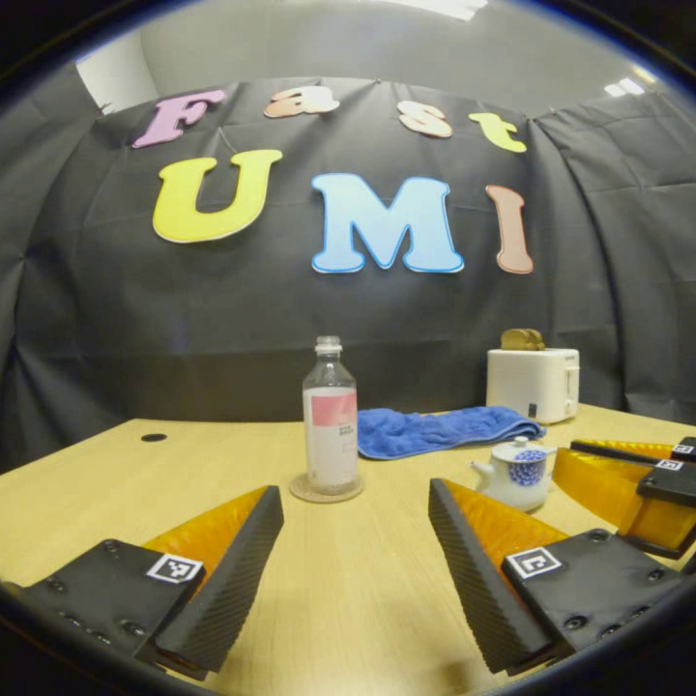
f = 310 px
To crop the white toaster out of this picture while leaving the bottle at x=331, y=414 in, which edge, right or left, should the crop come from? right
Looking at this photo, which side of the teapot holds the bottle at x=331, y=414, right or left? left
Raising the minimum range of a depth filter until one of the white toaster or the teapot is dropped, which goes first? the teapot
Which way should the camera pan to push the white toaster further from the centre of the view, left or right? left
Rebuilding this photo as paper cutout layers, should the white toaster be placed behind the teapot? yes
